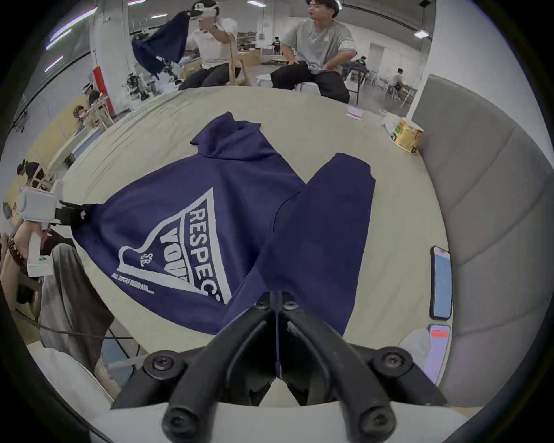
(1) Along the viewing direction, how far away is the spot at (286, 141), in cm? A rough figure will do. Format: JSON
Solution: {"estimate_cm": 41}
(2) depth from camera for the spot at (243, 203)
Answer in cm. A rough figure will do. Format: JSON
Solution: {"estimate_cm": 28}
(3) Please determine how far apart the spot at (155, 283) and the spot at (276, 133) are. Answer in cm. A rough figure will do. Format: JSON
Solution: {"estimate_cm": 46}
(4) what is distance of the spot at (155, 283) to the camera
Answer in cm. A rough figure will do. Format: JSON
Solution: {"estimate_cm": 20}
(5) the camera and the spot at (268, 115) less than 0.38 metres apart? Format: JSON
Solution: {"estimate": false}
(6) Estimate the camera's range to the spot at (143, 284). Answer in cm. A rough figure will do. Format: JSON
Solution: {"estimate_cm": 19}
